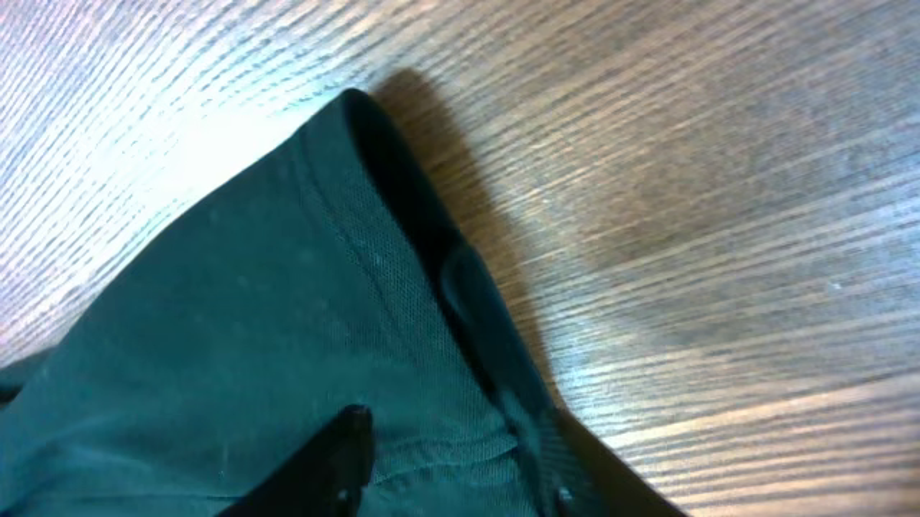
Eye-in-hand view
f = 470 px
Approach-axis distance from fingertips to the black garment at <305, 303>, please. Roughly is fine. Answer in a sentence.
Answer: The black garment at <305, 303> lies ahead of the gripper tips, along the gripper axis, by 2 inches.
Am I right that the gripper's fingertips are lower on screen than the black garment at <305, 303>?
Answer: Yes.
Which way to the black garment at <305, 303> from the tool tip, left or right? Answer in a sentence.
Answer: The black garment at <305, 303> is positioned to the gripper's left.
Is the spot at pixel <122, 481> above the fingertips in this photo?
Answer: No.
